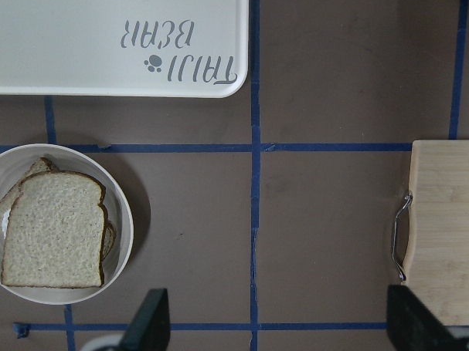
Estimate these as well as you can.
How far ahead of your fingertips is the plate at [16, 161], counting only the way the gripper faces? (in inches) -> 10.3 in
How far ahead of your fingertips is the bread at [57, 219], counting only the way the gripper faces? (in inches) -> 9.6 in
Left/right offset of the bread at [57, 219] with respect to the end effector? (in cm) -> Left by 23.0 cm
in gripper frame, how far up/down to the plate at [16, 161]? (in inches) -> Up by 1.6 in
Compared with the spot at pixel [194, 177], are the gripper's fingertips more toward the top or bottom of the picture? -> Bottom
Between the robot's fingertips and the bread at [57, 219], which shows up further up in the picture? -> The bread at [57, 219]
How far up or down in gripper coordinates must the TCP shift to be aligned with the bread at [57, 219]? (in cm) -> Down by 2.5 cm
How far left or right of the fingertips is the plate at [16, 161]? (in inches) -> Left by 11.2 in
